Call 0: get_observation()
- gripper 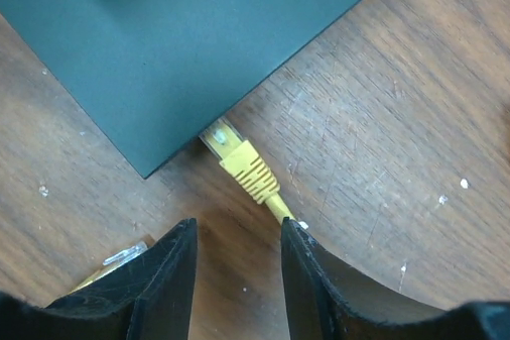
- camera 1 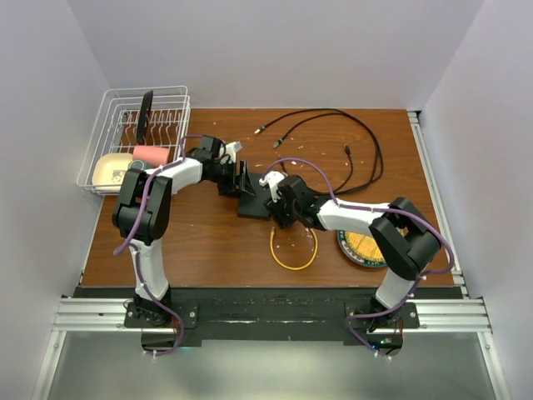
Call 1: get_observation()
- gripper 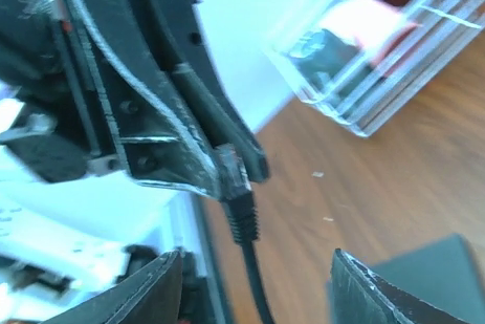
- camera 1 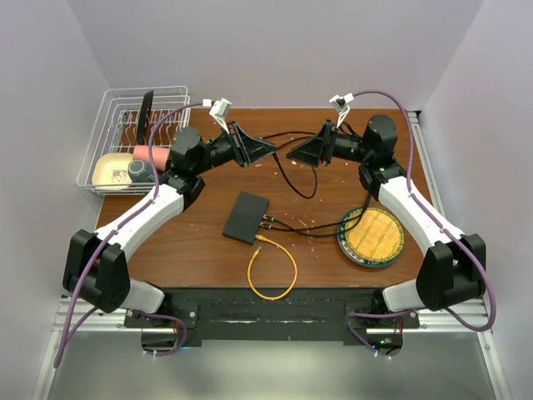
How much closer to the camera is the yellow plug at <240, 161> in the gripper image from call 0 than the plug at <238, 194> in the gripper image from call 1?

2.2 cm

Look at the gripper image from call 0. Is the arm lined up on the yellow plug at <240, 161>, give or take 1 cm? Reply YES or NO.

NO

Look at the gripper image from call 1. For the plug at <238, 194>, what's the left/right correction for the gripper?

left: 0.7 cm

